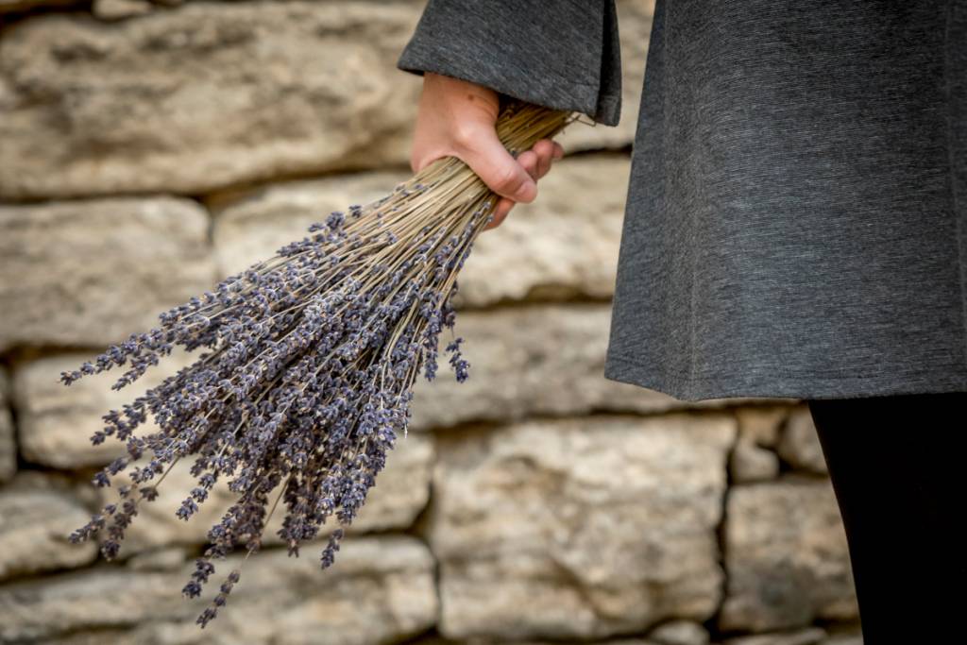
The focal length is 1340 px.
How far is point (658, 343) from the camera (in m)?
0.906
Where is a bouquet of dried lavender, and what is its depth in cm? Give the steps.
Position in the image: (305, 364)
Edge pixels: (111, 557), (549, 112)
Apparent size = √((549 - 111)² + (557 - 112)²) = 624 px
Actual size ≈ 42.0 cm
Distance = focal length × actual size / apparent size = 1340 × 42.0 / 624 = 90.2 cm
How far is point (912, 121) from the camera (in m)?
0.786
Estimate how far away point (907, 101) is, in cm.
78.6
